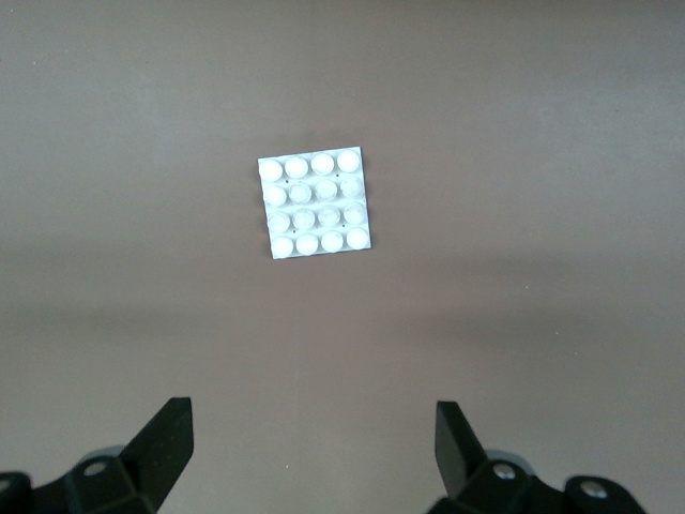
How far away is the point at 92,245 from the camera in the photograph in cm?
53.8

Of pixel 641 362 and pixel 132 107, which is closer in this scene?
pixel 132 107

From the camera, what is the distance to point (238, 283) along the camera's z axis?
0.547m

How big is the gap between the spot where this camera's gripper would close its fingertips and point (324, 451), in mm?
483

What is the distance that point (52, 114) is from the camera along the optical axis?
50.6cm

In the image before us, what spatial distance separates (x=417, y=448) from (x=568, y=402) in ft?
0.728

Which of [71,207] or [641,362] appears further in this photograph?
[641,362]

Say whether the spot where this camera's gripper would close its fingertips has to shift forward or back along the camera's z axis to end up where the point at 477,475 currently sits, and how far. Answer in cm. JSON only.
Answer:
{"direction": "back", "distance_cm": 6.1}

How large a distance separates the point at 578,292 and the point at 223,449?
1.772ft

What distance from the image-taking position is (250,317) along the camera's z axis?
1.824 ft

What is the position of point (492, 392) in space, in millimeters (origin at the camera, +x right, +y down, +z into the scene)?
(206, 187, 575)

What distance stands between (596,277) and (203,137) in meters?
0.537

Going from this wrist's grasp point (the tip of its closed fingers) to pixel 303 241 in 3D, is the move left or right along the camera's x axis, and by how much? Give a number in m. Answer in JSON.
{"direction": "left", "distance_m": 0.042}

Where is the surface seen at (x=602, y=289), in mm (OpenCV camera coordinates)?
(340, 41, 545)

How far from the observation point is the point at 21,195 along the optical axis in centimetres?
52.6

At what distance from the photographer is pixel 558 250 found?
53.5 centimetres

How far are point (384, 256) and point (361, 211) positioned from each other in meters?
0.067

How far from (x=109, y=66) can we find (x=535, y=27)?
0.510 metres

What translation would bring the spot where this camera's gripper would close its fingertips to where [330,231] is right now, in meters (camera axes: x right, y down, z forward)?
(-0.008, -0.094, 0.361)

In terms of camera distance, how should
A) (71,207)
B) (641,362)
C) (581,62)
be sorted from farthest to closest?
(641,362)
(71,207)
(581,62)

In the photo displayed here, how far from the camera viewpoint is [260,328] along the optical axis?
55.9cm

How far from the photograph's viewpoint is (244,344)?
0.563m

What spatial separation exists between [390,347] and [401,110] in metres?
0.306

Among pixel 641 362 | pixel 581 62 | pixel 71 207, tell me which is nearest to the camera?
pixel 581 62

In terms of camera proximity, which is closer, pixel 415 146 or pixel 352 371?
pixel 415 146

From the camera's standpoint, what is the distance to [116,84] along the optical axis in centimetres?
49.9

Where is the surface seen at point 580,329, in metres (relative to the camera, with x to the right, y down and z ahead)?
(0.318, 0.095, 0.556)
